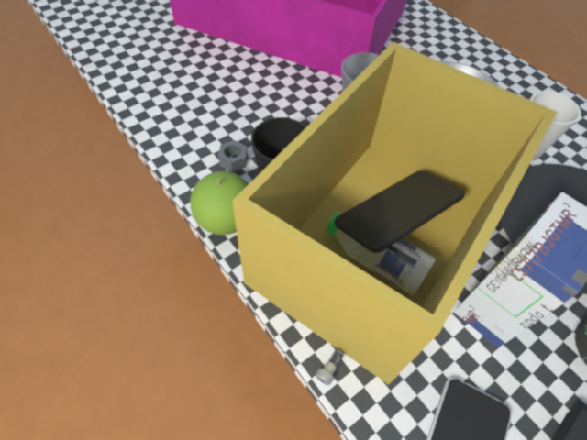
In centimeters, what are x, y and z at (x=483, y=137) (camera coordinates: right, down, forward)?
(23.3, -10.1, 51.7)

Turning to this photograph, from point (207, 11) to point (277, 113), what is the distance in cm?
24.5

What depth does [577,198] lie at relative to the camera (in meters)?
0.601

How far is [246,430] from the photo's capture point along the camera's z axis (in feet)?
3.308

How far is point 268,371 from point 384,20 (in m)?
0.844

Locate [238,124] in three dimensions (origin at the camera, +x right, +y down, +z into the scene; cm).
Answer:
(-8.7, -15.1, 66.5)

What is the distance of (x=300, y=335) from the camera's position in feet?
1.579

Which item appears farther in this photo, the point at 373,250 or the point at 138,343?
the point at 138,343

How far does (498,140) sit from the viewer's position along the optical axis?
50.8 centimetres

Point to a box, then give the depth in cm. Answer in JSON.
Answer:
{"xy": [532, 274], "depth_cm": 37.8}

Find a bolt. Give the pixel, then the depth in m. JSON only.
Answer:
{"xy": [329, 368], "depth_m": 0.447}

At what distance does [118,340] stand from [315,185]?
85.2cm

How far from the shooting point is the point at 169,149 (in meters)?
0.630

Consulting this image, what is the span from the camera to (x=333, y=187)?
591 millimetres

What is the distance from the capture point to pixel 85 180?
4.609ft

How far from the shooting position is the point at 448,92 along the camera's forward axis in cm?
50.4

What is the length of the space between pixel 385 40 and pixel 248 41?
0.256 meters

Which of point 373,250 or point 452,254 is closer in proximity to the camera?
point 373,250

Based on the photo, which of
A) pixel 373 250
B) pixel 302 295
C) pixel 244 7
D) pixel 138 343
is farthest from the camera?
pixel 138 343
